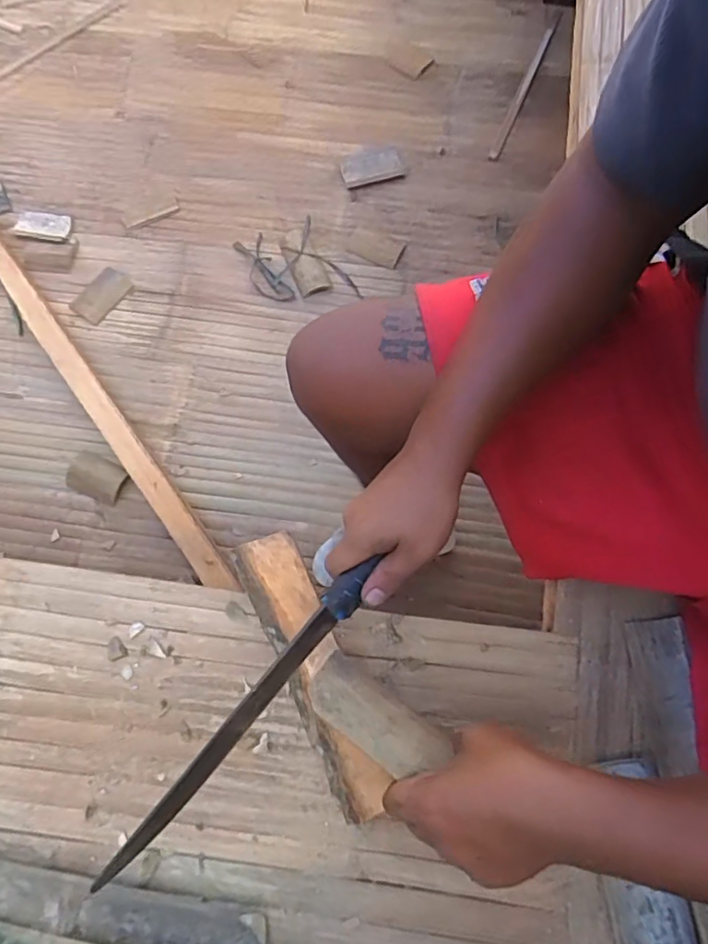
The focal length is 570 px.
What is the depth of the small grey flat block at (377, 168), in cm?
122.6
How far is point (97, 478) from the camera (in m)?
1.038
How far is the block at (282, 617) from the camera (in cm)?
49.2
